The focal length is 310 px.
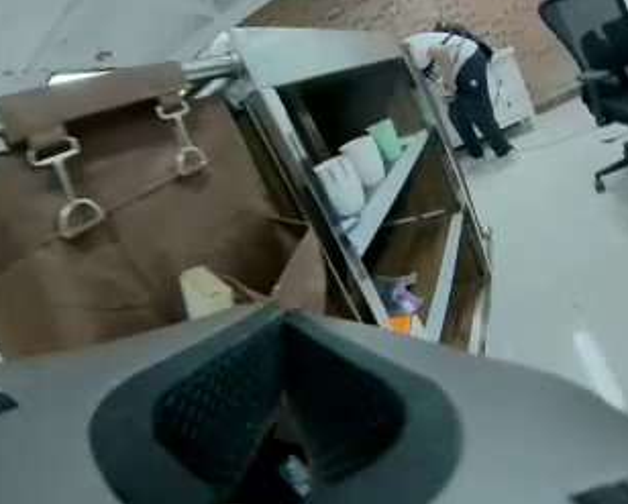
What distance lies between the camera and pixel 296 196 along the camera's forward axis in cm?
34.0

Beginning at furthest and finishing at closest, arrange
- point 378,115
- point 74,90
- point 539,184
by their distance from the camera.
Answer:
point 539,184 > point 378,115 > point 74,90

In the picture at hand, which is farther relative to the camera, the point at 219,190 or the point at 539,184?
the point at 539,184

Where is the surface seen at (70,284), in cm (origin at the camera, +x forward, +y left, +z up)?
(17.3, 15.7, -3.1)

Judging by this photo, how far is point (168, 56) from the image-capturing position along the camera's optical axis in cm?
332.4

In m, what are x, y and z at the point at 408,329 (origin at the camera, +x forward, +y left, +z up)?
(0.550, -0.164, -0.139)

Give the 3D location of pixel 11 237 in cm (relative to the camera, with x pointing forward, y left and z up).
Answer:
(14.6, 19.0, -0.5)

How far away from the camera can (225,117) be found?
28.4cm

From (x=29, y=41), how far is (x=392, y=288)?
3585mm

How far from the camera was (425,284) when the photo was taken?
0.77 meters

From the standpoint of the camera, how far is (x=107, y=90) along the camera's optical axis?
6.45 inches

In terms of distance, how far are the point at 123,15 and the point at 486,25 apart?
149.10 inches

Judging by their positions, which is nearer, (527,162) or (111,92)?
(111,92)

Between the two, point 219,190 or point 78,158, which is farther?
point 219,190

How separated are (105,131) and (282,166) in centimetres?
18.9

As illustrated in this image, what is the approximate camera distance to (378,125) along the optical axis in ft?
2.26

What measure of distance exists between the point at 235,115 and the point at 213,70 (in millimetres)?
67

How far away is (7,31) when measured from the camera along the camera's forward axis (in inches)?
55.46

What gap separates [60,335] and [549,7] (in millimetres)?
2029

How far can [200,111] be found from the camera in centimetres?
26.0

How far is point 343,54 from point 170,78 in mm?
366

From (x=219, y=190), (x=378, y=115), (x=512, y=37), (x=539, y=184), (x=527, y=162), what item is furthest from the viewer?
(x=512, y=37)

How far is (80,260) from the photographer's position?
0.573ft
